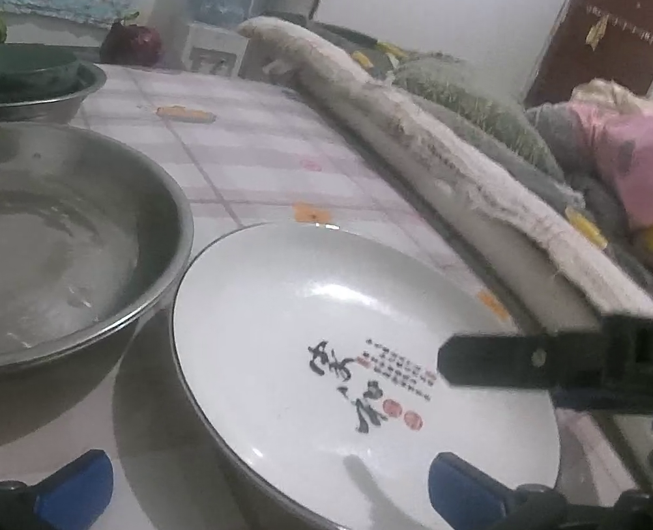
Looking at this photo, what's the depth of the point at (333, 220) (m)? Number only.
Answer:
0.355
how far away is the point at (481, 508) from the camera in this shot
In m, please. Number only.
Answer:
0.100
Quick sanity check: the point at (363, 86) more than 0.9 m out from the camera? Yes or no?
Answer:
No
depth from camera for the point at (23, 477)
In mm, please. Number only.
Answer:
124
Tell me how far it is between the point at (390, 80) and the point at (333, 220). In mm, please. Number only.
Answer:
386
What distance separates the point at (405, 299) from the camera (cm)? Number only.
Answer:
26.2
